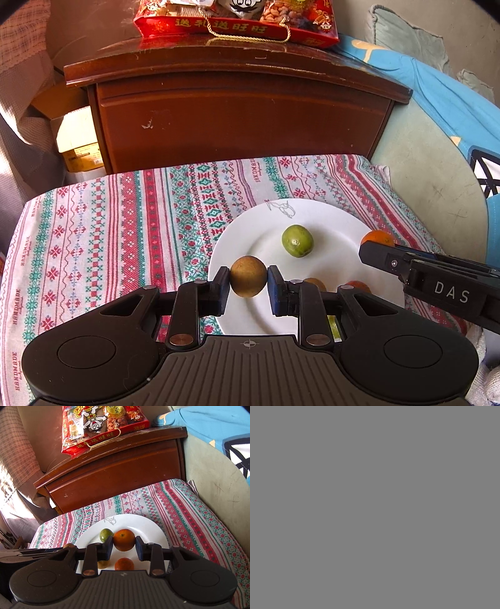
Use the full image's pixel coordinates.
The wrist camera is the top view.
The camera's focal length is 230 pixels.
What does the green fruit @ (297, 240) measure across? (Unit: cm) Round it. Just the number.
3

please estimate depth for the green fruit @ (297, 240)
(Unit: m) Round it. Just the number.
0.22

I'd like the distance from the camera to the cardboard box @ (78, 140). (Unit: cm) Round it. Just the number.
33

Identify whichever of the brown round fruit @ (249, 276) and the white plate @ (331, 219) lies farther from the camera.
white plate

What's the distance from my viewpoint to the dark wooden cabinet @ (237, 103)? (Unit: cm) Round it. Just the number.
26

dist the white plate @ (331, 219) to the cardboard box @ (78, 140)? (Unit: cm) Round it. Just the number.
45

